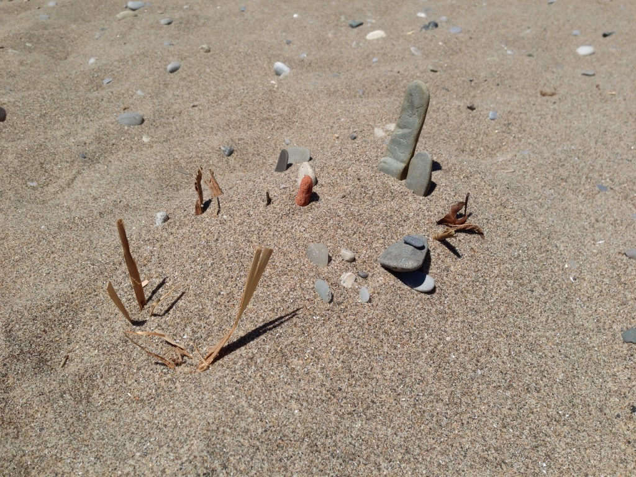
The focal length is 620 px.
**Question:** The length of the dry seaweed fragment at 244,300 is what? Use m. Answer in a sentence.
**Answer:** A ruler laid along the dry seaweed fragment at 244,300 would read about 0.127 m.

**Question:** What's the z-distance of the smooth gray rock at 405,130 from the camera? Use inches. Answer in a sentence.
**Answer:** The z-distance from the camera to the smooth gray rock at 405,130 is 29.8 in.

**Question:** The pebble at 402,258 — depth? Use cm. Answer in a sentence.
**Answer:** The estimated depth of the pebble at 402,258 from the camera is 65.2 cm.

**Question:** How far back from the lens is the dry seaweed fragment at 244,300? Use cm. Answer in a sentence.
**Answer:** The camera is separated from the dry seaweed fragment at 244,300 by 58.4 cm.

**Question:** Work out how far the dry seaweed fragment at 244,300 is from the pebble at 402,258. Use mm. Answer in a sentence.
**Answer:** The dry seaweed fragment at 244,300 and the pebble at 402,258 sit about 175 mm from each other.

